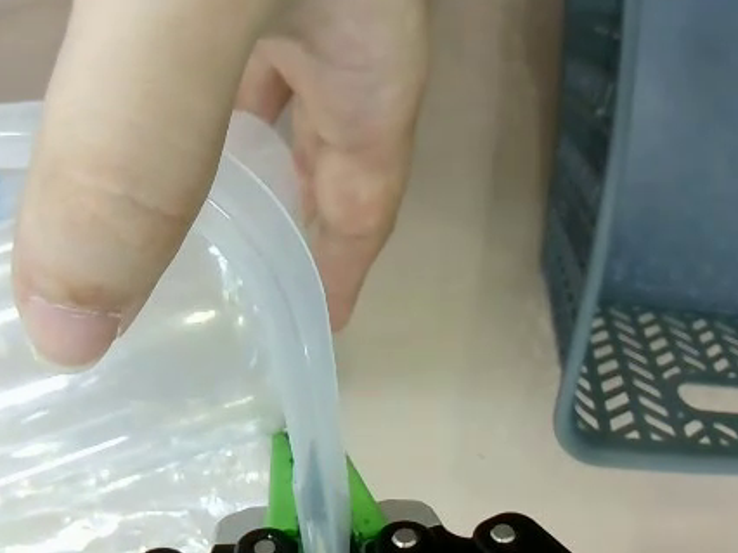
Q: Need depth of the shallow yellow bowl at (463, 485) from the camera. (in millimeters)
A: I can't answer that: there isn't a shallow yellow bowl in the photo.
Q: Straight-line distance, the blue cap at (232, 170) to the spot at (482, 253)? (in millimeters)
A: I don't see a blue cap.
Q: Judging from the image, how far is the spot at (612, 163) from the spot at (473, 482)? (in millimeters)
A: I'd say 264 millimetres.
